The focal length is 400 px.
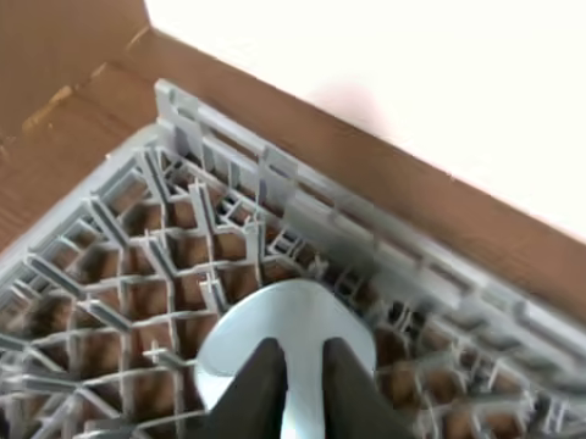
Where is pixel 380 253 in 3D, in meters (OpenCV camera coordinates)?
(0.070, 0.027, 0.316)

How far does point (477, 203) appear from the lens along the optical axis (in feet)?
1.396

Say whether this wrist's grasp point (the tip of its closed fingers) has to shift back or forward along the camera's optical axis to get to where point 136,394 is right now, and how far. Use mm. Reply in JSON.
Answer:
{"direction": "forward", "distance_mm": 213}

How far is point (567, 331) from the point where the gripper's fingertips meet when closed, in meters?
0.257

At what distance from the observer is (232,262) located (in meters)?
0.352

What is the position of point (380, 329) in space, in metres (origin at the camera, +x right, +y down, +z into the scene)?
(0.076, 0.096, 0.342)

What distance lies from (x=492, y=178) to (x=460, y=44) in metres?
0.153

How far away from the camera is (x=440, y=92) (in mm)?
368

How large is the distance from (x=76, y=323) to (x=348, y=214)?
239mm

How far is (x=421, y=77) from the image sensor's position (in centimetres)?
36.6

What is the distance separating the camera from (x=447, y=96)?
14.49 inches

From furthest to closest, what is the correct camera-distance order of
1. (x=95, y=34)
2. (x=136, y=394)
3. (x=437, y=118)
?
(x=95, y=34)
(x=437, y=118)
(x=136, y=394)

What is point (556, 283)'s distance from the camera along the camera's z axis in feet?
1.279

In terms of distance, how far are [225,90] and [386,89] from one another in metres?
0.188

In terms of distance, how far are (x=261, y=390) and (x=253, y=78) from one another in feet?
1.496

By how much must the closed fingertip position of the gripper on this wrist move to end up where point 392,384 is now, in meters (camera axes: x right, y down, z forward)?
(0.082, 0.103, 0.231)

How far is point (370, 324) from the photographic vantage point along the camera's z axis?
0.341 m

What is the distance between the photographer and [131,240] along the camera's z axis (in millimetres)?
351

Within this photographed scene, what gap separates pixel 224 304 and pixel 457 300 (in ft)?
0.623

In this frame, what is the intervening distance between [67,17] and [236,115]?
18.7cm

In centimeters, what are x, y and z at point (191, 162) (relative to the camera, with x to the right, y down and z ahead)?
(-9.9, -5.5, 38.9)

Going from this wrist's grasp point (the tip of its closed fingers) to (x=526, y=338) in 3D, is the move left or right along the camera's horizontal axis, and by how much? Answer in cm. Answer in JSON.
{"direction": "right", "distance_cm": 18.0}

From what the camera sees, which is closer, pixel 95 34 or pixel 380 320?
pixel 380 320

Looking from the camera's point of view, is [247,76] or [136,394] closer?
[136,394]

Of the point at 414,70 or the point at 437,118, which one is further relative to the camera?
the point at 437,118

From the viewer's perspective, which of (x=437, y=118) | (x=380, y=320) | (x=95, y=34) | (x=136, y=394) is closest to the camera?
(x=136, y=394)

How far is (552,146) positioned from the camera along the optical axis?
35.1 centimetres
